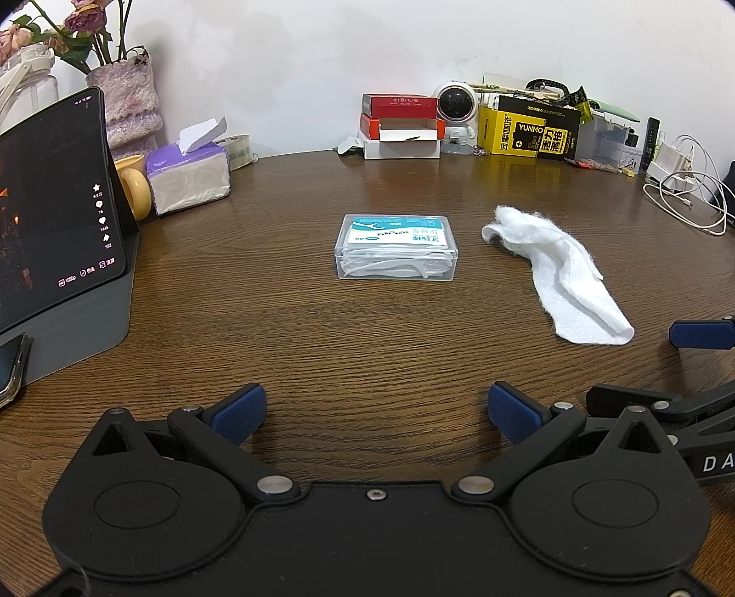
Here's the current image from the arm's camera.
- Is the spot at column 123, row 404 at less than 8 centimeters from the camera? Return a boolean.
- False
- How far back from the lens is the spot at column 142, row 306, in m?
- The depth is 0.214 meters.
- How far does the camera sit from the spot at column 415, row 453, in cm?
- 13.6 centimeters, roughly.
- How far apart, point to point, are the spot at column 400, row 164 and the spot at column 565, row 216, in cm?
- approx 25.0 centimeters
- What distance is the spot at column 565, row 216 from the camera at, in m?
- Depth: 0.340 meters.
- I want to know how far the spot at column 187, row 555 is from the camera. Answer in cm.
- It's roughly 3.4 centimeters from the lens.
